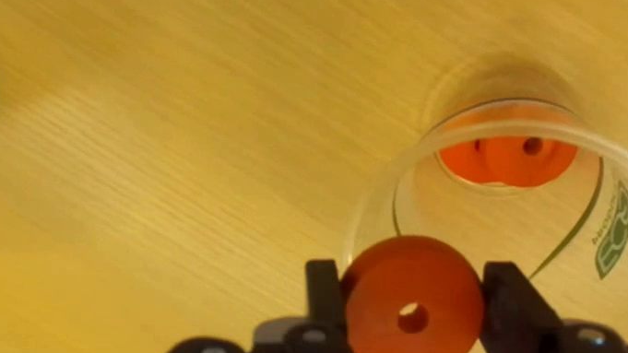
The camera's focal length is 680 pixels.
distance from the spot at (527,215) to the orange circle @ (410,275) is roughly 16.1 centimetres
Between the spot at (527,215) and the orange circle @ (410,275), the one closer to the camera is the orange circle @ (410,275).
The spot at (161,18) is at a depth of 29.9 centimetres.
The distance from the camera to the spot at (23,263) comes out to 38.7 centimetres.
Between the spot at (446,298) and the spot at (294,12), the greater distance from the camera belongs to the spot at (294,12).
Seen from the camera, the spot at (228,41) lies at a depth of 29.7 centimetres.
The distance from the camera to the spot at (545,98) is 27.9 centimetres.
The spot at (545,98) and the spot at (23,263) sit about 29.6 centimetres from each other.
